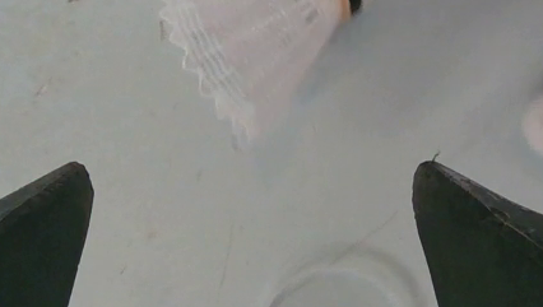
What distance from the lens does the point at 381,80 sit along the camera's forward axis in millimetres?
225

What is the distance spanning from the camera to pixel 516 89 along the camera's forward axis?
0.23 m

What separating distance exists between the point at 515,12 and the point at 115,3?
0.16m

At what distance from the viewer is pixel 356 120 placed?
22.7 centimetres

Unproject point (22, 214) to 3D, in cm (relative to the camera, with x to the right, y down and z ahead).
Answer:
(-4.9, 1.2, 10.7)

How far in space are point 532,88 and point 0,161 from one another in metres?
0.22

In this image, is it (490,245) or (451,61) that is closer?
(490,245)

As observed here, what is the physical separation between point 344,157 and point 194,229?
69mm

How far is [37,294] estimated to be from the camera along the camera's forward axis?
0.375 feet

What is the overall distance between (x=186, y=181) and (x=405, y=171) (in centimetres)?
9.1

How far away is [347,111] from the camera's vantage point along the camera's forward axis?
22.6 centimetres

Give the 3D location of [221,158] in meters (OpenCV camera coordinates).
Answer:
(-0.021, 0.002, 0.227)

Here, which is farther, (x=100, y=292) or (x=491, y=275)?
(x=100, y=292)

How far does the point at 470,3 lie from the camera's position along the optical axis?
0.22m

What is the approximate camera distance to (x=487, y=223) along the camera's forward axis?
10.4cm

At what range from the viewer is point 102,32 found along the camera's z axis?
21.7cm

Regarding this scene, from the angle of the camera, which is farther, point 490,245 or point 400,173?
point 400,173

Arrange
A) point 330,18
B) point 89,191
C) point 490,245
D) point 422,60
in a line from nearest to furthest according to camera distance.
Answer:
point 490,245 < point 89,191 < point 330,18 < point 422,60

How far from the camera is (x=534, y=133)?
0.22 m

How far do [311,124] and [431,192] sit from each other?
95 mm

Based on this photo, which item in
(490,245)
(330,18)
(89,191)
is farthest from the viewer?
(330,18)

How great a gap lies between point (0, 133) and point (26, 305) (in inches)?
5.28

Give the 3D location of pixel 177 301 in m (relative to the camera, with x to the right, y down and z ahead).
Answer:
(-0.040, 0.062, 0.235)
